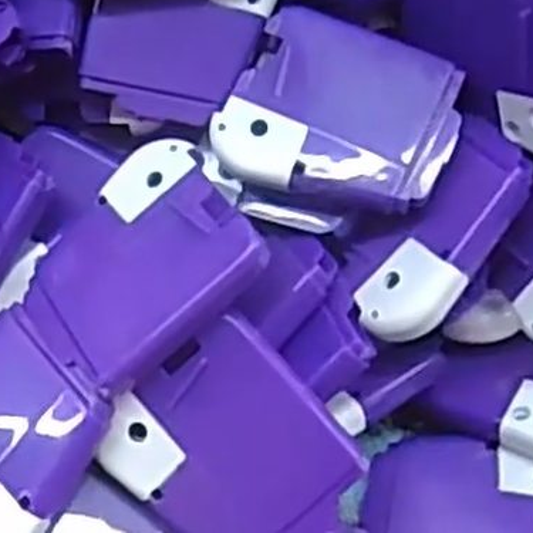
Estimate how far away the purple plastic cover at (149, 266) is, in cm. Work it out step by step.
Edge pixels: (68, 340), (233, 206)
True size ≈ 5.6 cm
Apparent size = √((233 − 68)² + (340 − 206)²) = 213 px
Focal length ≈ 990 px
Depth = focal length × true size / apparent size = 990 × 5.6 / 213 = 26.0 cm
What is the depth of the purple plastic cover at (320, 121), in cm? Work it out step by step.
Edge pixels: (235, 82), (448, 160)
True size ≈ 6.3 cm
Apparent size = √((448 − 235)² + (160 − 82)²) = 227 px
Depth = focal length × true size / apparent size = 990 × 6.3 / 227 = 27.5 cm
